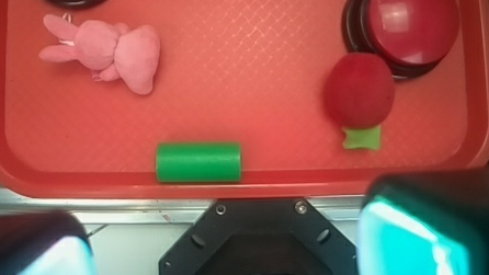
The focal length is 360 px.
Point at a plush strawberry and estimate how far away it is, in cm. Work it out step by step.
Pixel: (359, 89)
Edges: (359, 53), (359, 147)
Span in the image = 147 - 53 = 94 px
Real span ≈ 6.8 cm
Distance = focal length * real span / span in the image = 360 * 6.8 / 94 = 26.0 cm
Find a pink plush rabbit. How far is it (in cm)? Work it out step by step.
Pixel: (107, 50)
Edges: (45, 48), (158, 61)
Span in the image = sqrt((158 - 45)^2 + (61 - 48)^2) = 114 px
Real span ≈ 8.6 cm
Distance = focal length * real span / span in the image = 360 * 8.6 / 114 = 27.2 cm
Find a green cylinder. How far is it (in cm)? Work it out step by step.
Pixel: (197, 161)
Edges: (156, 163), (241, 163)
Span in the image = 241 - 156 = 85 px
Real span ≈ 6.1 cm
Distance = focal length * real span / span in the image = 360 * 6.1 / 85 = 25.8 cm
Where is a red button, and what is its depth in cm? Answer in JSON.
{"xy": [411, 20], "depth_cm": 25.2}
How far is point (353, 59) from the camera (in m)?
0.255
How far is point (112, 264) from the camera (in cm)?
27.9
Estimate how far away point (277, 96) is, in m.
0.288
